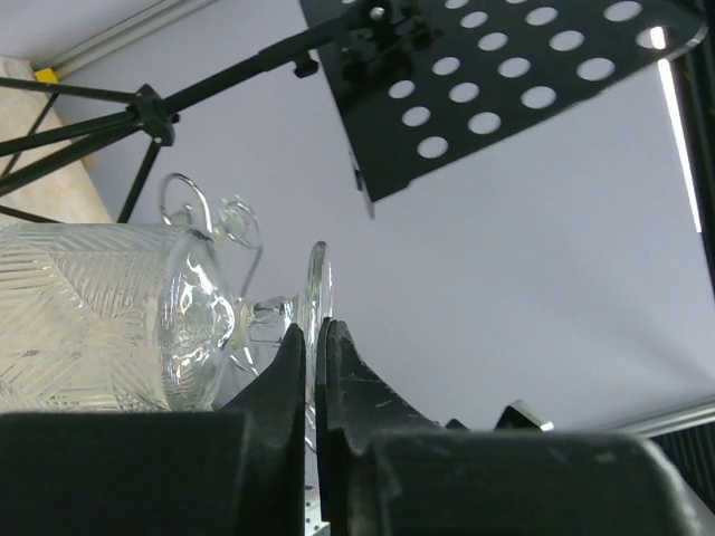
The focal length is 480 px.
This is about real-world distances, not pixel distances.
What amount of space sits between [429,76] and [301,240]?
0.507m

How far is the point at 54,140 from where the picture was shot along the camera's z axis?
1.423 feet

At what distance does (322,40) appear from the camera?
1.543 feet

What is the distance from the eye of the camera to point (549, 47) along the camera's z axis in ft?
1.309

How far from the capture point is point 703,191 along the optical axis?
8.972ft

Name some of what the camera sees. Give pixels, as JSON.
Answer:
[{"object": "glass", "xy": [85, 317]}]

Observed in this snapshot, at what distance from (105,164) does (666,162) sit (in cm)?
97.5

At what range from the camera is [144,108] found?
0.472m

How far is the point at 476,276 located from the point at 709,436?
372.6 cm

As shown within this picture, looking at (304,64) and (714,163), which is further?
(714,163)

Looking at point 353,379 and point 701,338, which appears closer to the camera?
point 353,379

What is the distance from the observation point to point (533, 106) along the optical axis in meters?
0.375

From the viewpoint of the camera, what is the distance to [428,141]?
1.295 feet

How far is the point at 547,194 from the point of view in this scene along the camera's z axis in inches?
33.46

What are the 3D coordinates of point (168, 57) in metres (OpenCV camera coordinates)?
(-0.325, -0.360, 0.797)

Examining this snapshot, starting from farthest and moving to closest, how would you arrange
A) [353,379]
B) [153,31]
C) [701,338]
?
1. [701,338]
2. [153,31]
3. [353,379]

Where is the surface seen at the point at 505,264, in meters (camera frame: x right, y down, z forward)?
(0.264, -0.007, 0.894)

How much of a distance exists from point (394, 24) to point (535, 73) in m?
0.160
